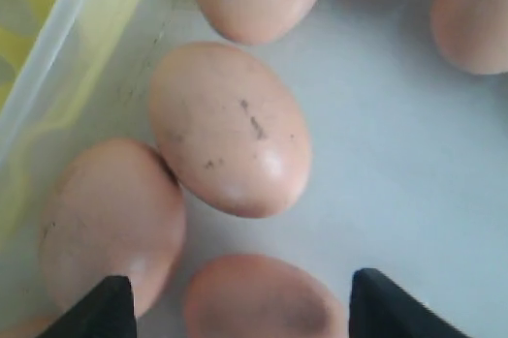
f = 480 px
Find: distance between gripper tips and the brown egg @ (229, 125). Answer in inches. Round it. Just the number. 2
